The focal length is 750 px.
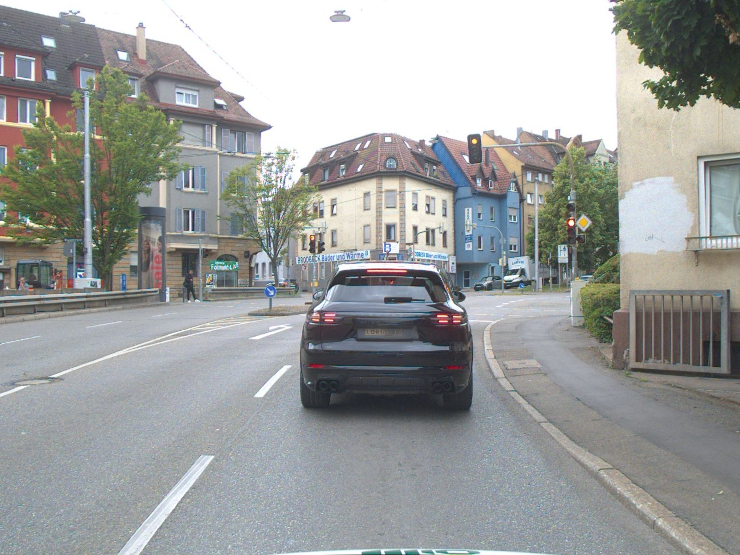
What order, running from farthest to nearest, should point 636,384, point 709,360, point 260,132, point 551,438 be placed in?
point 260,132 > point 709,360 > point 636,384 > point 551,438

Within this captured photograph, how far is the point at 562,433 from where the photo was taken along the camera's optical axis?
723 centimetres

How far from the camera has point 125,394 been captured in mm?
9586

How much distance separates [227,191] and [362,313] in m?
50.4

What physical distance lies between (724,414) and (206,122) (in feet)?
186

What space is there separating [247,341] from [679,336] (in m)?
9.33

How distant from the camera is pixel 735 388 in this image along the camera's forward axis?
30.8 feet

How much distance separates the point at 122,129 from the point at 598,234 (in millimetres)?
47771

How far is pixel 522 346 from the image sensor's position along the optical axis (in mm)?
14114

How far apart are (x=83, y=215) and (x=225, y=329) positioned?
19.3m

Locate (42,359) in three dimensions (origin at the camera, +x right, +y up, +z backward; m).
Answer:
(-5.83, -1.39, -13.41)

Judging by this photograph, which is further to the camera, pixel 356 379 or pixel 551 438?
pixel 356 379

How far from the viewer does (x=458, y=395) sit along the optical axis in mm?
7818

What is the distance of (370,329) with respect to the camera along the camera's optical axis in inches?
306

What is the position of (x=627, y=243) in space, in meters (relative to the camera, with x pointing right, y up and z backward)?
(3.90, 0.49, -11.25)

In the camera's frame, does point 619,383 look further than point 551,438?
Yes

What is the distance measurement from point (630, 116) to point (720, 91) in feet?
15.2

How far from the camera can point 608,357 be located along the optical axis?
11831mm

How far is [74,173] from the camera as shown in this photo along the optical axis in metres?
34.8

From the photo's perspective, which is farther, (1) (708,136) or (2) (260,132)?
(2) (260,132)

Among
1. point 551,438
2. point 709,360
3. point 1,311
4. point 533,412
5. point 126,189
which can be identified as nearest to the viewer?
point 551,438

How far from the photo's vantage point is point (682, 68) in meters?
6.53

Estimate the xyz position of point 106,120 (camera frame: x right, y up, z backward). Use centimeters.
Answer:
(-1174, 666, -3342)
